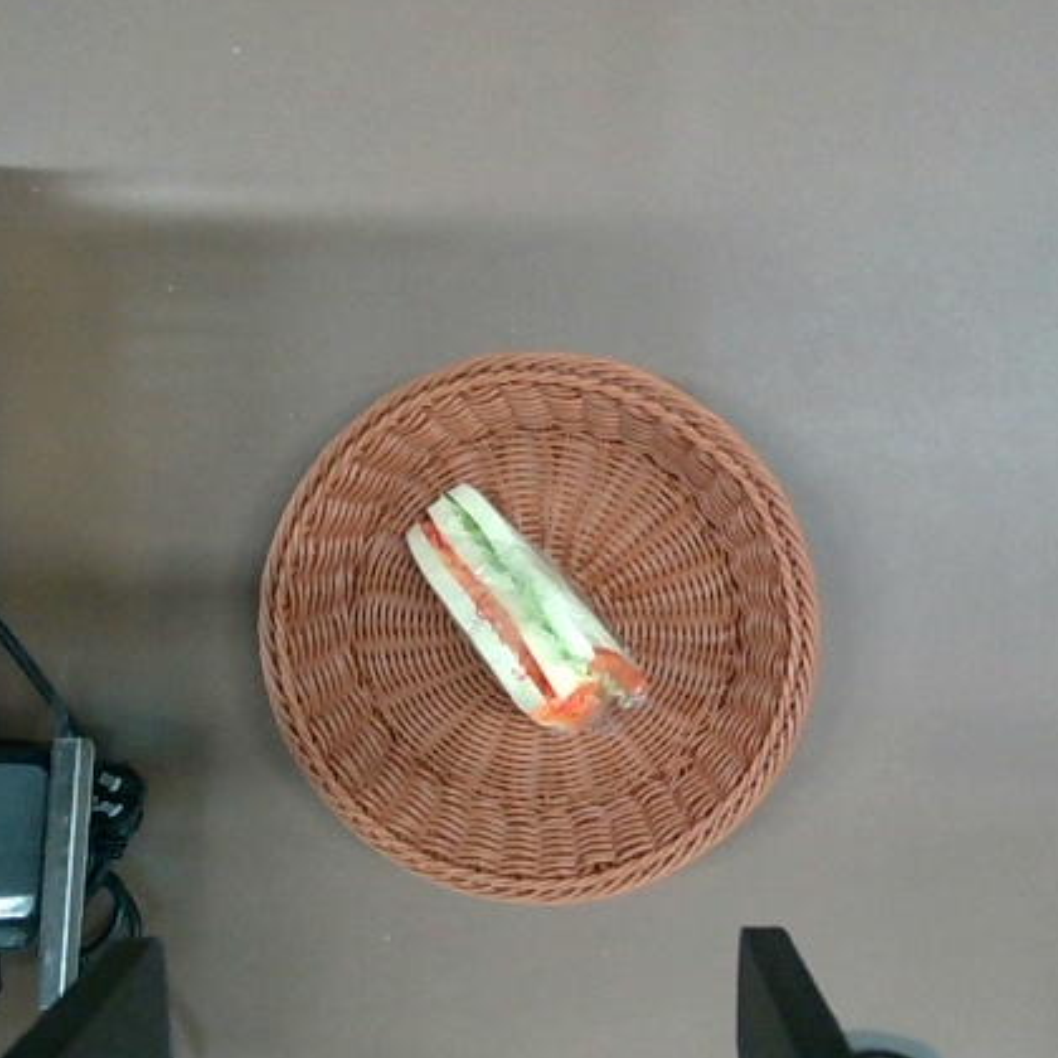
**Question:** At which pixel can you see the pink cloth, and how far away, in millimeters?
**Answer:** I can't see the pink cloth here.

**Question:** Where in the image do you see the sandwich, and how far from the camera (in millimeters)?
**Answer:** column 525, row 608, 466 millimeters

